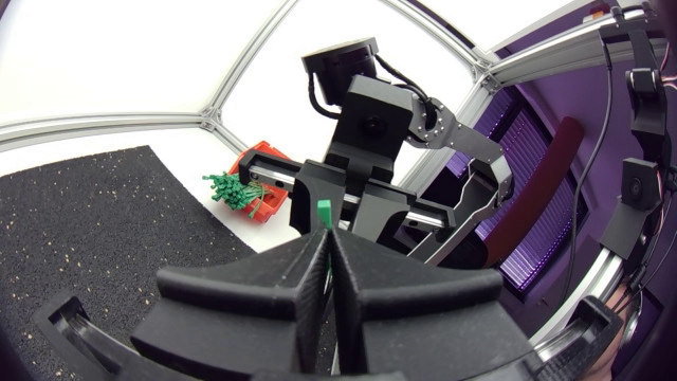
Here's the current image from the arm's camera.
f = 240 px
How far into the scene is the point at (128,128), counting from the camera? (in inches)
17.6in

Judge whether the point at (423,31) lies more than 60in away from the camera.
no

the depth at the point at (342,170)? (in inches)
6.3in

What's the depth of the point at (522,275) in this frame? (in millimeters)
2161mm

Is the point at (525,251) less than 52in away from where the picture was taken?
no

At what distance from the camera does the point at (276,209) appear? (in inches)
20.9in

